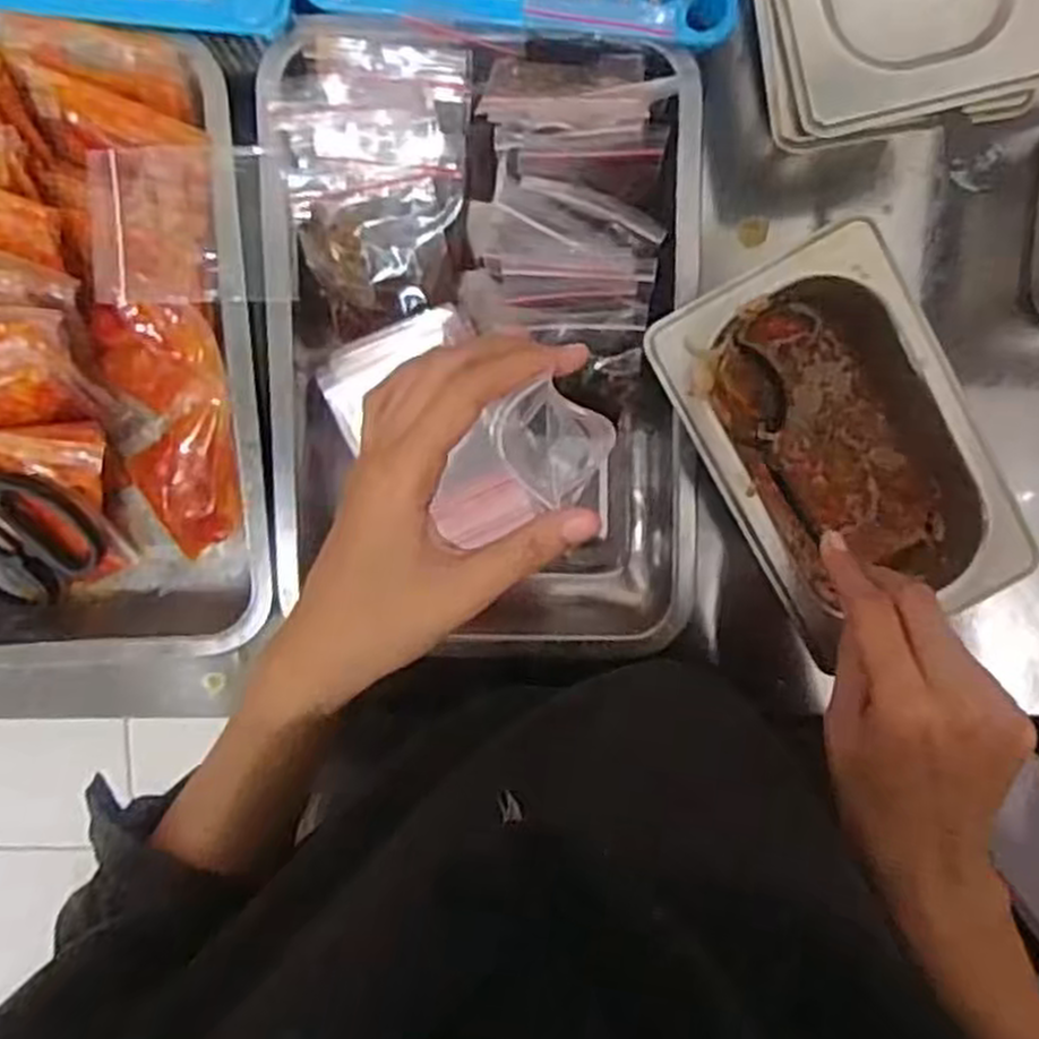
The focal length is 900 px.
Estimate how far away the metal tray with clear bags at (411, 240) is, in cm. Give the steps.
Edges: (467, 37), (467, 646)
Physical size ≈ 30.2 cm
Apparent size = 646 − 37 = 609 px
Depth = focal length × physical size ÷ apparent size = 900 × 30.2 ÷ 609 = 44.6 cm
